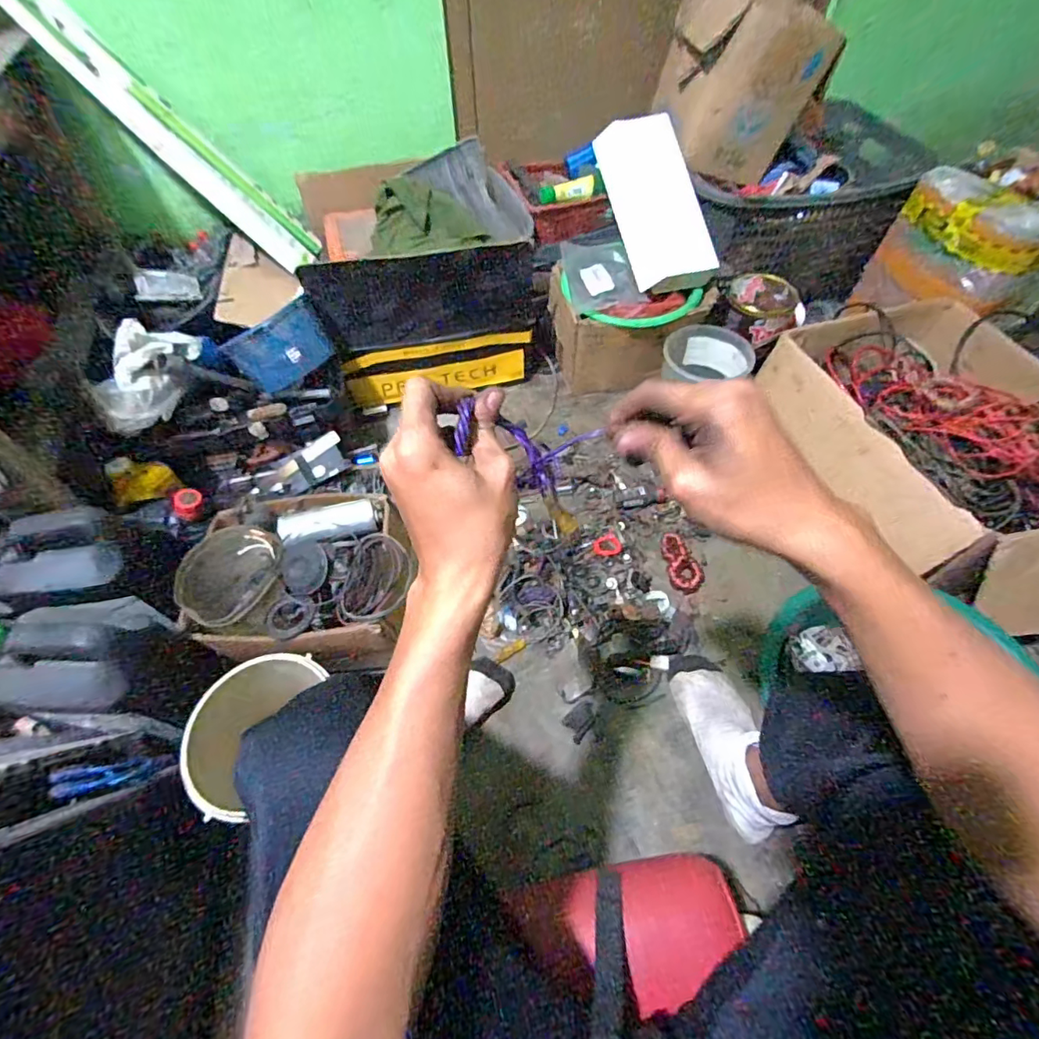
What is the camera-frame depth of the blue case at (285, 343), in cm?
90.1
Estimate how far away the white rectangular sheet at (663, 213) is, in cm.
103.3
